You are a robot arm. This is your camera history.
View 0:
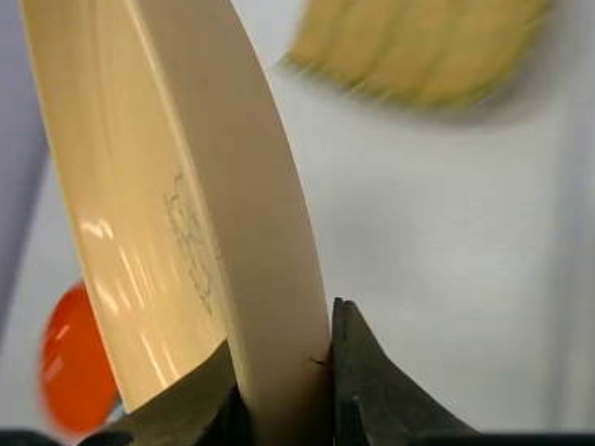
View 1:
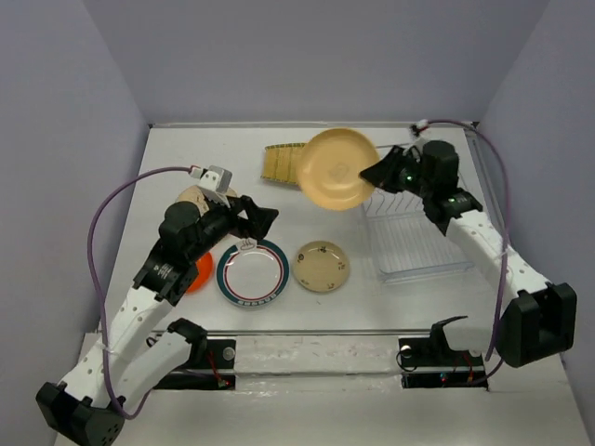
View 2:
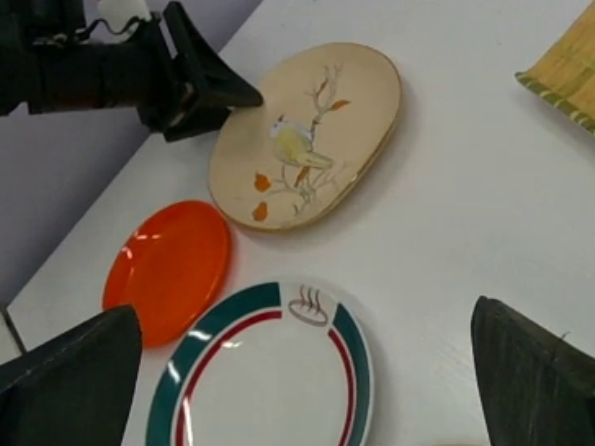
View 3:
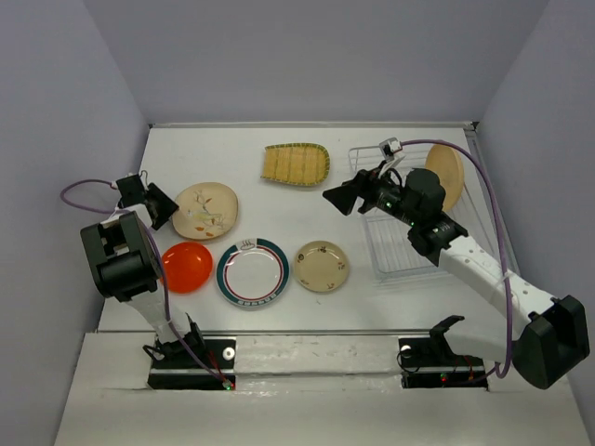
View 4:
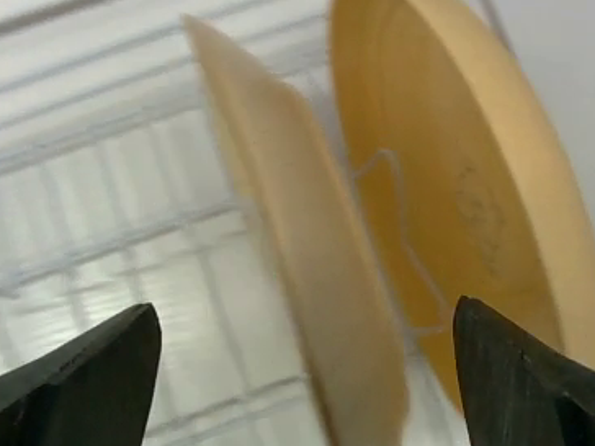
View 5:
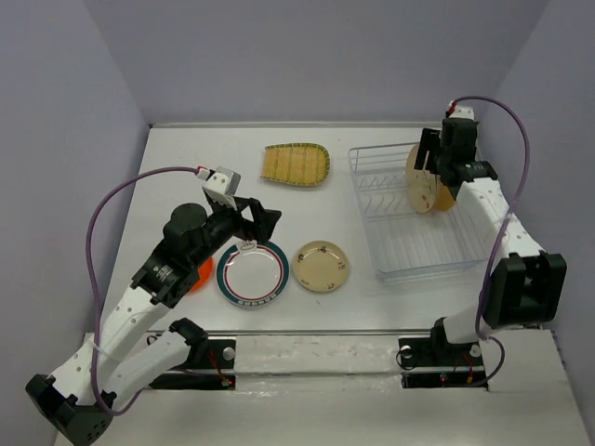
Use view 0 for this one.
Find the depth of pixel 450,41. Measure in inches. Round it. around 16 in
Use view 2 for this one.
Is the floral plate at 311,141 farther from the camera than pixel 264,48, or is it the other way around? pixel 264,48
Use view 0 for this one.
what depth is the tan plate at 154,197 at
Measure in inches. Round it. around 9 in
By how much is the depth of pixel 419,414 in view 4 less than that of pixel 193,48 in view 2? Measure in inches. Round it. 9 in
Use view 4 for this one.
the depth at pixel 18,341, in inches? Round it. around 14 in
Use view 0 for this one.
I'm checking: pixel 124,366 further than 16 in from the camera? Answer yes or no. no
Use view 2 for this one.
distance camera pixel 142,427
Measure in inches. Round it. around 21 in
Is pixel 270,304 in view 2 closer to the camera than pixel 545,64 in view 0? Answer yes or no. no
